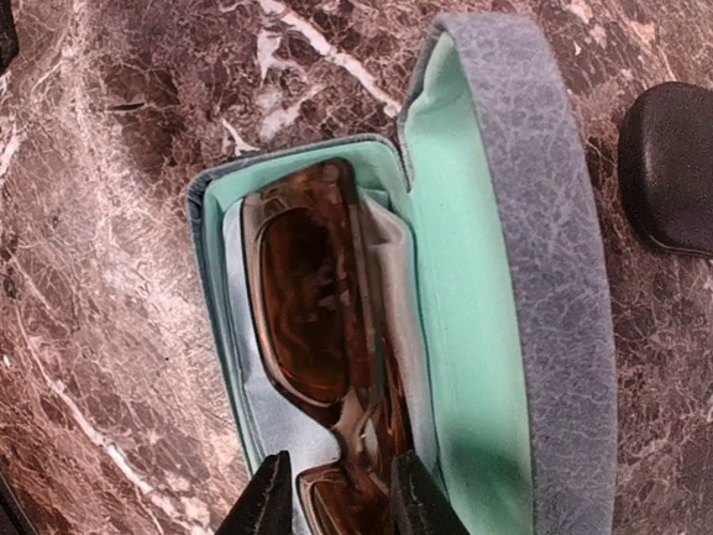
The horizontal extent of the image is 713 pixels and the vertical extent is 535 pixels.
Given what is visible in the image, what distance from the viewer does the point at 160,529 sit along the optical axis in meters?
0.14

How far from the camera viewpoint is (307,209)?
0.367 feet

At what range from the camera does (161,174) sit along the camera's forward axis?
5.43 inches

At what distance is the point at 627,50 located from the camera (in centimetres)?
14.0

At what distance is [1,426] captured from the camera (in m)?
0.14

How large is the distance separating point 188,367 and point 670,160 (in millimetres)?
180

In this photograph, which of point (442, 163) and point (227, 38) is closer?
point (442, 163)

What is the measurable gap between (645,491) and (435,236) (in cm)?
15.7

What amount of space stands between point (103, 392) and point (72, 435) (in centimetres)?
2.9

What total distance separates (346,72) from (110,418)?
0.515 feet

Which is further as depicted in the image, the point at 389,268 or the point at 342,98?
the point at 342,98

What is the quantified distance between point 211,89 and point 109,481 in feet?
0.53

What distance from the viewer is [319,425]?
4.82 inches

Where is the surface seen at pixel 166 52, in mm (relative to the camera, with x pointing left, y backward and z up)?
(73, -138, 83)

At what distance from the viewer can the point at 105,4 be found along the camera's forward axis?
13.7 cm

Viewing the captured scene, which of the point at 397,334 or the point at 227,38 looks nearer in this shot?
the point at 397,334

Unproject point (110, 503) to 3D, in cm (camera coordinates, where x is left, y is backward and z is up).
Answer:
(10.2, -13.8, -10.0)

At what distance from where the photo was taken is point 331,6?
0.14 meters

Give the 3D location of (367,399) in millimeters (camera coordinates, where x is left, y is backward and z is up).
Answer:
(-3, -109, -35)

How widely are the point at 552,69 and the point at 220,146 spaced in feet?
0.38

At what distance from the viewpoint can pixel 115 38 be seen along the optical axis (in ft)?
0.45
